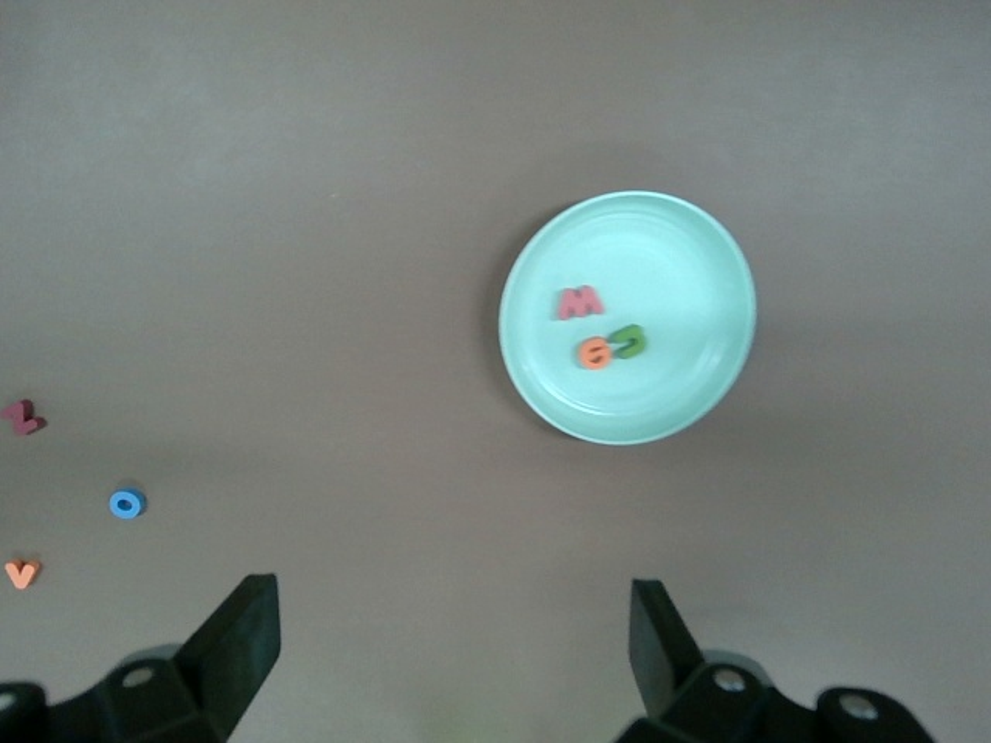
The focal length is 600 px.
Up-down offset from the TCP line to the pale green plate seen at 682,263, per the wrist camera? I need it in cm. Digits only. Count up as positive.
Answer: 11.0
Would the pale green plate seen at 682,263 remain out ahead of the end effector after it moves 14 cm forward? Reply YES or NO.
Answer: YES.
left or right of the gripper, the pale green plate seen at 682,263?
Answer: right
